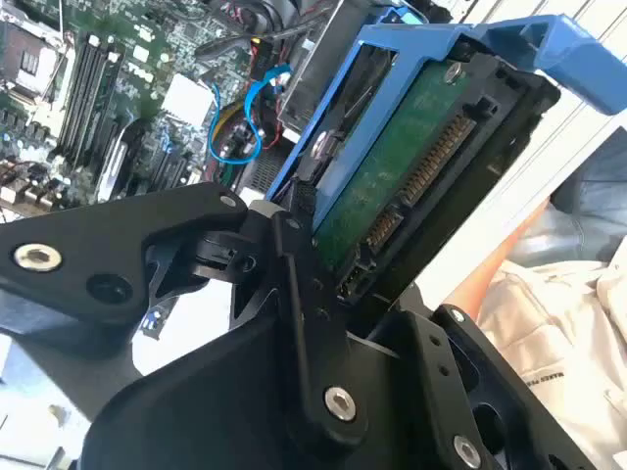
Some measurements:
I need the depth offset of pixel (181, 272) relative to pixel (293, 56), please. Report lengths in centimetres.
-23.3
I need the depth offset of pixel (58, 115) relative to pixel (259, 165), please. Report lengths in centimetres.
6.2
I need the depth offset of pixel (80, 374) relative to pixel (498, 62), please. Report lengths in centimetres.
-2.2
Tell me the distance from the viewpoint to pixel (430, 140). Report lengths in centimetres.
9.7
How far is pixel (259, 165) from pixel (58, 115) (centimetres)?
24.8
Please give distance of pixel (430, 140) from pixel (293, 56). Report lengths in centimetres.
27.9
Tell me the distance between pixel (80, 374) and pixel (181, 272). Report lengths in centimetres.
4.4
